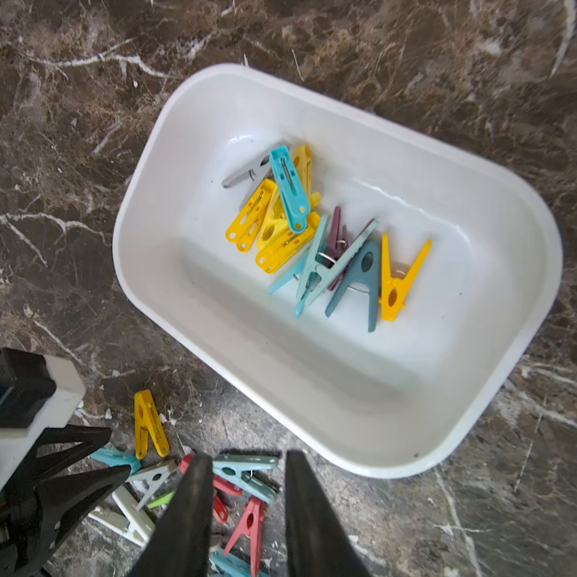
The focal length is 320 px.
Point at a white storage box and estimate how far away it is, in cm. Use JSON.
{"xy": [384, 397], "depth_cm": 22.4}
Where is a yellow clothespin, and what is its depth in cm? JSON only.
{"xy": [147, 427], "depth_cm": 29.0}
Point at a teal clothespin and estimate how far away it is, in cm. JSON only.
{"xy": [233, 467], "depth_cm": 25.7}
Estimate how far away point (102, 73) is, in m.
0.329
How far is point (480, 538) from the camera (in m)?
0.207
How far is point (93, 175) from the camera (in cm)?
33.2
